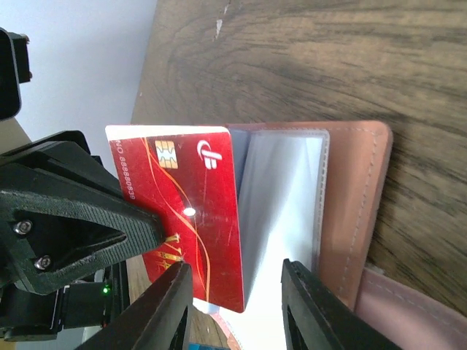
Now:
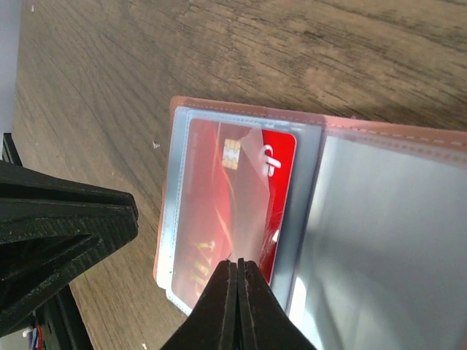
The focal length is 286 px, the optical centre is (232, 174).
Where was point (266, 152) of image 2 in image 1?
[203, 147]
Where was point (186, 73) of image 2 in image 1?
[195, 115]
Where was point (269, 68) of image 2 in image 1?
[224, 103]
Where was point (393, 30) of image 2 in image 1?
[264, 71]
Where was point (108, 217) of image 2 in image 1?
moved
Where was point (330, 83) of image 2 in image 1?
[243, 105]
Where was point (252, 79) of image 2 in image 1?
[218, 111]
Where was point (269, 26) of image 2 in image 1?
[226, 80]
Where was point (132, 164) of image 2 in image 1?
hidden
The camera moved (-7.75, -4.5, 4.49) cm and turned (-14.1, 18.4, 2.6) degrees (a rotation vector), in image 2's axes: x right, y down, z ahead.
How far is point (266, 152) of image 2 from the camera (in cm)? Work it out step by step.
Match in image 1: (203, 147)
Lens distortion: small
With the camera's turn undone = (203, 147) rotated by (14.1, -18.4, -2.6) degrees = (95, 70)
Parallax in x = 95 - 266 = -171 px
Pixels from centre = 95 - 232 = -137 px
Depth = (focal length * move right - pixels from centre * move ahead) / parallax = (286 * (-7.75) - (-137) * 4.49) / (-171) = (-2216.5 - (-615.13)) / (-171) = -1601.37 / (-171) = 9.4 cm
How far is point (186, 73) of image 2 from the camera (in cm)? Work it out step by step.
Match in image 1: (195, 115)
Lens distortion: small
With the camera's turn undone = (195, 115) rotated by (14.1, -18.4, -2.6) degrees = (80, 29)
Parallax in x = 80 - 186 = -106 px
Pixels from centre = 80 - 232 = -152 px
Depth = (focal length * move right - pixels from centre * move ahead) / parallax = (286 * (-7.75) - (-152) * 4.49) / (-106) = (-2216.5 - (-682.48)) / (-106) = -1534.02 / (-106) = 14.5 cm
